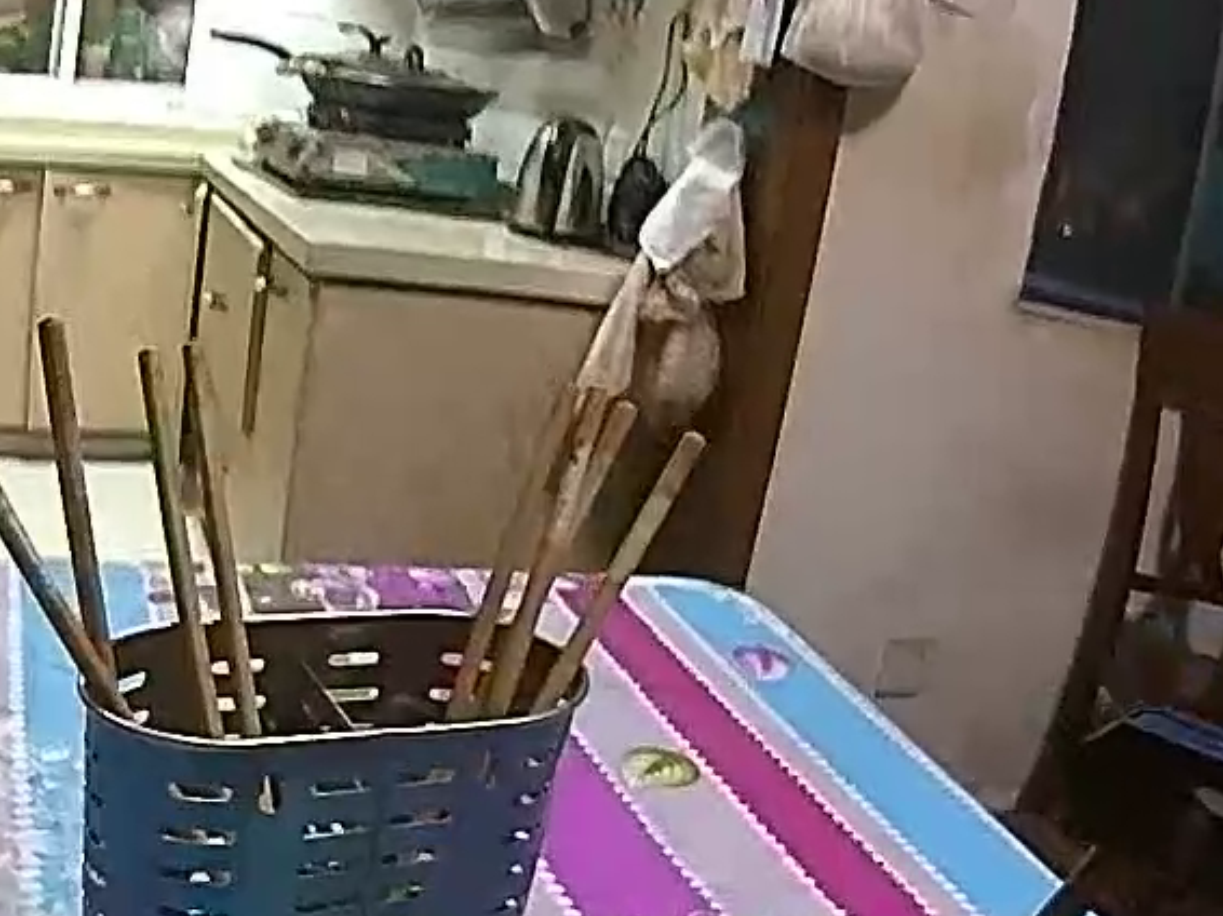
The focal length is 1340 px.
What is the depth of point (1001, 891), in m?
0.604
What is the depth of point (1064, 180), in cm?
172.3
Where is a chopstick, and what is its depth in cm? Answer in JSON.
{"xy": [85, 653], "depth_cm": 35.3}
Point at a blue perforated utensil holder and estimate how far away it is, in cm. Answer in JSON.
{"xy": [253, 878], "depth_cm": 36.8}
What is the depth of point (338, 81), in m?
2.282
